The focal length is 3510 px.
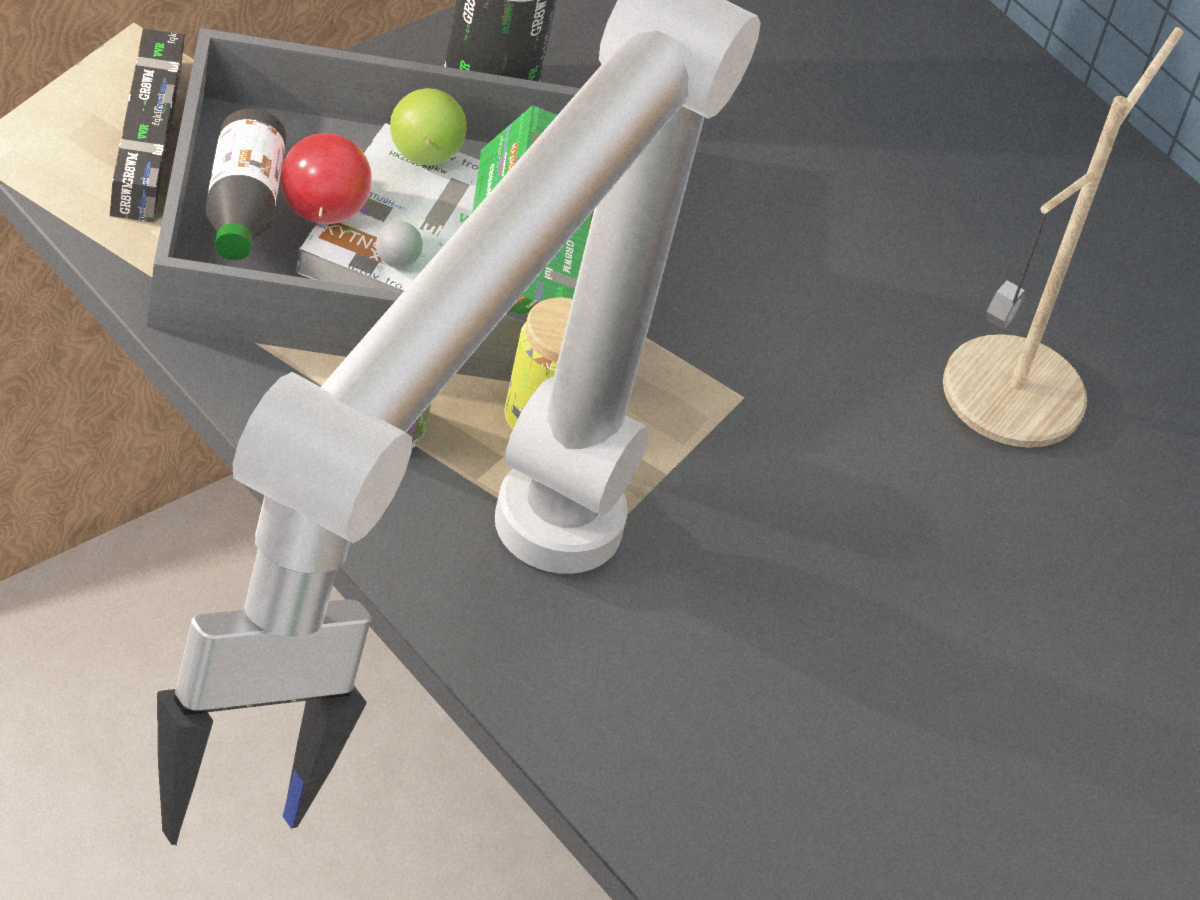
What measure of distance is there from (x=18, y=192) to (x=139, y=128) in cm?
11.8

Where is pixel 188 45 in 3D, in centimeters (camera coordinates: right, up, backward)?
(-41.2, 40.5, -352.2)

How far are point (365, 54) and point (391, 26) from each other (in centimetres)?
61.9

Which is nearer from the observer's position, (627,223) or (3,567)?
(627,223)

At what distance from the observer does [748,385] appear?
302.2cm

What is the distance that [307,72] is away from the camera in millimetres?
3119

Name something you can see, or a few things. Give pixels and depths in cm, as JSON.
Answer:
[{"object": "nut", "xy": [1004, 305], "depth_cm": 286.5}, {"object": "box", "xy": [147, 126], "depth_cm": 305.0}]

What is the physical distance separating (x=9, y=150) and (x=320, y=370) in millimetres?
360

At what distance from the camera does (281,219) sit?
305.9 centimetres

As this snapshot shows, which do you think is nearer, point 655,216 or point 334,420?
point 334,420

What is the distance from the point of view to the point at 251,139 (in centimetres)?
297.9

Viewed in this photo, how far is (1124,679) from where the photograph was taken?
112.86 inches

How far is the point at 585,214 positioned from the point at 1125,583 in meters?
0.747

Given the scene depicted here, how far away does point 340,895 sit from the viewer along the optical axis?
12.275ft

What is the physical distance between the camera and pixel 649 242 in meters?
2.607

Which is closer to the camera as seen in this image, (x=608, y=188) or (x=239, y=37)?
(x=608, y=188)

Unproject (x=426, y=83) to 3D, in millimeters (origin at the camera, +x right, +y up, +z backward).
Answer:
(-154, 326, -3121)

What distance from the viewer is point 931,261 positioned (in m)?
3.165
